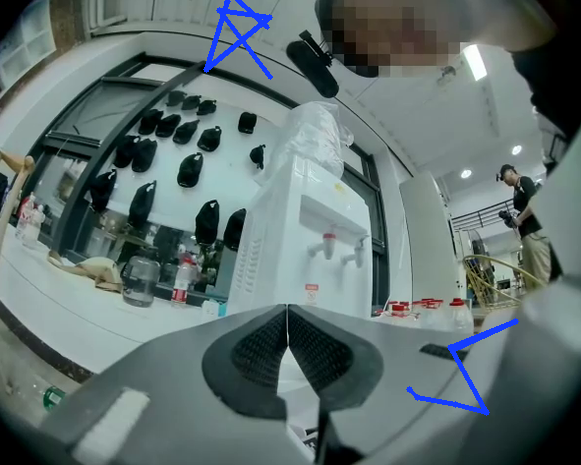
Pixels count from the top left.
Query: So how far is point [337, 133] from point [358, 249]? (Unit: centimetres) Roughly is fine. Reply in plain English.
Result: As the crow flies, point [337, 133] to point [358, 249] is 52 centimeters.
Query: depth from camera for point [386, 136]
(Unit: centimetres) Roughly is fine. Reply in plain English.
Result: The range from the camera to point [386, 136] is 189 centimeters.
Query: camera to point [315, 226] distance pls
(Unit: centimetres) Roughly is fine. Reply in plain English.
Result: Seen from the camera, point [315, 226] lies at a depth of 32 centimeters.
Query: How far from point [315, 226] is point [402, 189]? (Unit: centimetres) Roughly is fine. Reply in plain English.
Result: As the crow flies, point [402, 189] to point [315, 226] is 187 centimeters.
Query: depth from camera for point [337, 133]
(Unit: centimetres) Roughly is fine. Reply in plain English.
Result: The image puts point [337, 133] at a depth of 56 centimeters.
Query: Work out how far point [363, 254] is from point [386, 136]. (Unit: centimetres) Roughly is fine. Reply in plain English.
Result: The segment joining point [363, 254] and point [386, 136] has a length of 260 centimeters.
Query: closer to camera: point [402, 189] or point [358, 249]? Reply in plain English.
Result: Measured from the camera, the closer of point [402, 189] and point [358, 249] is point [358, 249].
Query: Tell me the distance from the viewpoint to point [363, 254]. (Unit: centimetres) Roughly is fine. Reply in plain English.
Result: From the lens, point [363, 254] is about 32 centimeters away.
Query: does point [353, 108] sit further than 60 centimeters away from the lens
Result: Yes.
